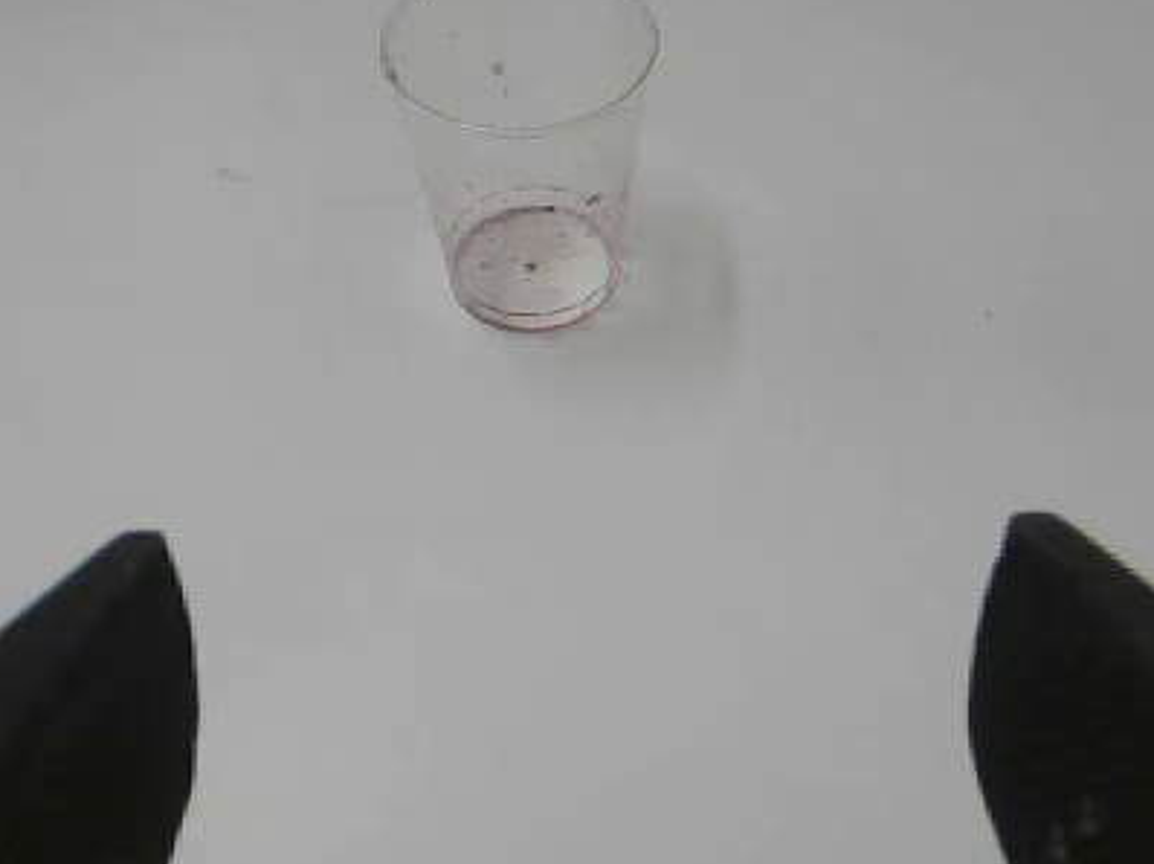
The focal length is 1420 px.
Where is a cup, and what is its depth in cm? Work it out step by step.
Location: (520, 59)
Edge pixels: (420, 176), (641, 106)
Apparent span = √((641 - 420)² + (176 - 106)²) = 232 px
Actual span ≈ 6.3 cm
Distance = focal length × actual span / apparent span = 1420 × 6.3 / 232 = 38.6 cm
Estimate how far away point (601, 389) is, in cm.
41.3
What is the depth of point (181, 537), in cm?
38.3
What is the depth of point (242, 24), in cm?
51.6
